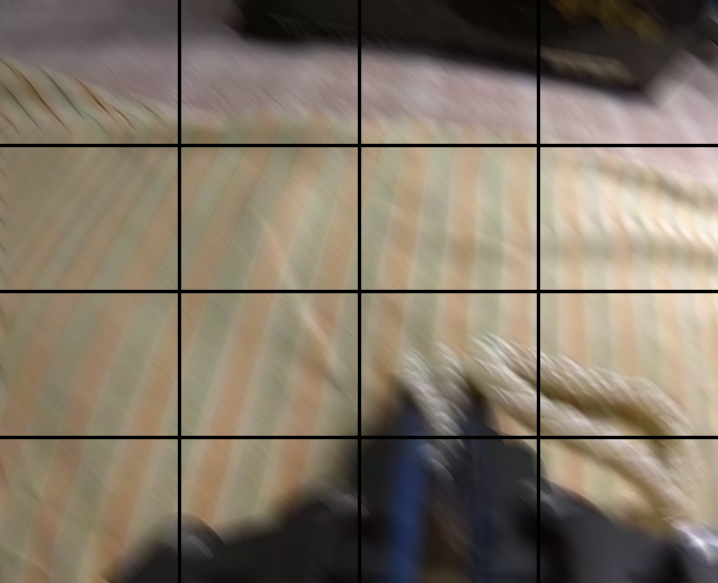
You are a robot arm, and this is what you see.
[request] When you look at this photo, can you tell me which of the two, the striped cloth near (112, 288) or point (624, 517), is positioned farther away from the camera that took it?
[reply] striped cloth near (112, 288)
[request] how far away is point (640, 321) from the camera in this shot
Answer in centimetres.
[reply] 14.2
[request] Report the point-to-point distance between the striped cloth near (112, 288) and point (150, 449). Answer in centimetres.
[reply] 4.8
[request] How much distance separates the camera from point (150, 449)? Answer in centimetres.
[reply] 11.1
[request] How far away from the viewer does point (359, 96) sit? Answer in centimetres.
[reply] 19.3
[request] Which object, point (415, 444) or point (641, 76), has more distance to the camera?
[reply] point (641, 76)
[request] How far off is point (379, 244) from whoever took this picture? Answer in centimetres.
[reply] 14.9
